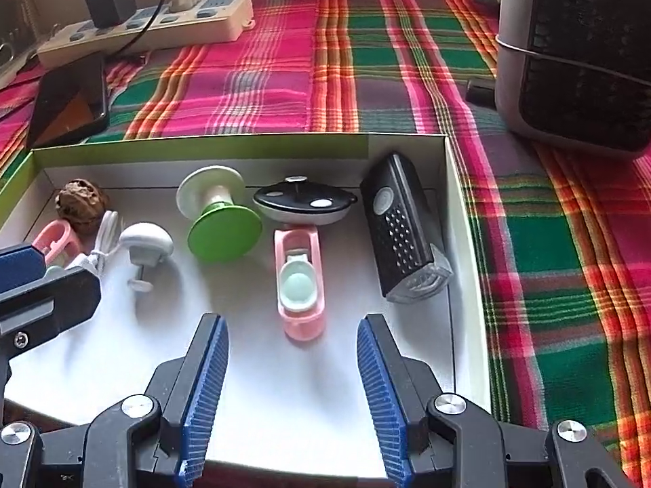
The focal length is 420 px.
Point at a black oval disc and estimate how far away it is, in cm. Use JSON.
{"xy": [304, 200], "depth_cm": 18.3}
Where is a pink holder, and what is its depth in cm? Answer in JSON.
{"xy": [299, 282], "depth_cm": 15.5}
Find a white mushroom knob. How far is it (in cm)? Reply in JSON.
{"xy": [146, 241], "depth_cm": 17.9}
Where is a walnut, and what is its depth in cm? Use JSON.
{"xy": [79, 200], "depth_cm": 19.9}
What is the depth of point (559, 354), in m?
0.14
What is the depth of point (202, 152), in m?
0.21
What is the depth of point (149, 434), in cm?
7.4
